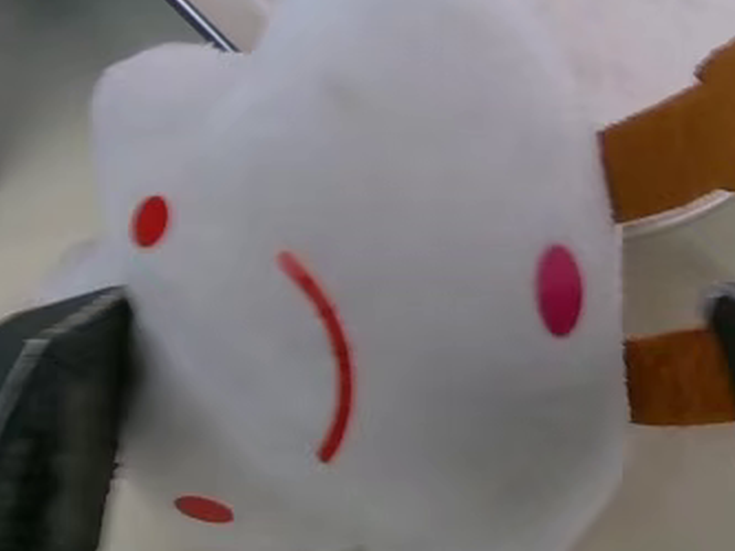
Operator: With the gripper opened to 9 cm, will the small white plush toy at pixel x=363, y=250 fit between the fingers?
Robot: Yes
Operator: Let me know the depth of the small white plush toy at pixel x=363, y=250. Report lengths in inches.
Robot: 3.3
